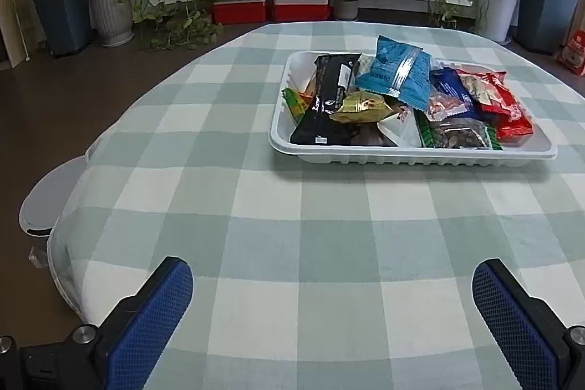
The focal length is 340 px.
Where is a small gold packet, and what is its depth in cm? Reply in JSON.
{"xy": [362, 107], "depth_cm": 27.8}
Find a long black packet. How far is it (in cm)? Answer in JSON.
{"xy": [329, 103], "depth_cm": 29.6}
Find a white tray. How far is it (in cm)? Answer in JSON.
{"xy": [415, 157], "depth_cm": 28.2}
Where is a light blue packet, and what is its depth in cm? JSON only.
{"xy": [395, 70], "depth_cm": 30.5}
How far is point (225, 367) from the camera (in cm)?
16.0
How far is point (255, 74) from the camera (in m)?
0.42
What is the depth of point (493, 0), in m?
1.83
